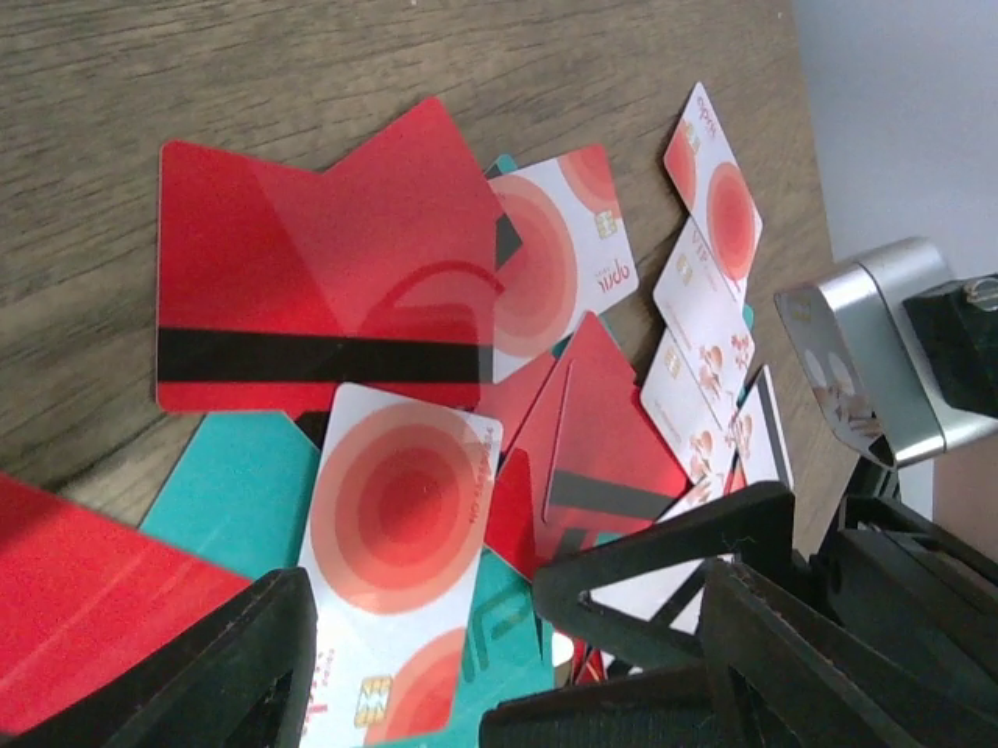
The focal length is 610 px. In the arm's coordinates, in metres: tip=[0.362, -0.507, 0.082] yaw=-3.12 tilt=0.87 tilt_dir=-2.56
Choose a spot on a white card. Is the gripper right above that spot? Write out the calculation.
White card: at (407, 468)
Going straight down, the gripper lands at: (314, 529)
Offset right in the picture ≈ 0.025 m
Offset up in the picture ≈ 0.011 m
Picture right, in the arm's axes = (cos(yaw), sin(yaw)) = (cos(-3.12), sin(-3.12)) = (-1.000, -0.022)
Picture up, in the arm's axes = (-sin(yaw), cos(yaw)) = (0.022, -1.000)
Move = offset right × picture right + offset up × picture up = 0.025 × (-1.000, -0.022) + 0.011 × (0.022, -1.000) = (-0.025, -0.012) m
Goal = tip + move = (0.362, -0.507) + (-0.025, -0.012) = (0.337, -0.519) m
Length of the move = √((-0.025)² + (-0.012)²) = 0.028 m
Lined up (within 0.02 m)? 0.028 ≥ 0.02, so no
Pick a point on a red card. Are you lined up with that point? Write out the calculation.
Red card: at (306, 281)
Going straight down, the gripper lands at: (314, 529)
Offset right in the picture ≈ -0.001 m
Offset up in the picture ≈ 0.057 m
Picture right, in the arm's axes = (cos(yaw), sin(yaw)) = (cos(-3.12), sin(-3.12)) = (-1.000, -0.022)
Picture up, in the arm's axes = (-sin(yaw), cos(yaw)) = (0.022, -1.000)
Move = offset right × picture right + offset up × picture up = -0.001 × (-1.000, -0.022) + 0.057 × (0.022, -1.000) = (0.002, -0.057) m
Goal = tip + move = (0.362, -0.507) + (0.002, -0.057) = (0.364, -0.564) m
Length of the move = √(0.002² + (-0.057)²) = 0.057 m
Lined up (within 0.02 m)? 0.057 ≥ 0.02, so no
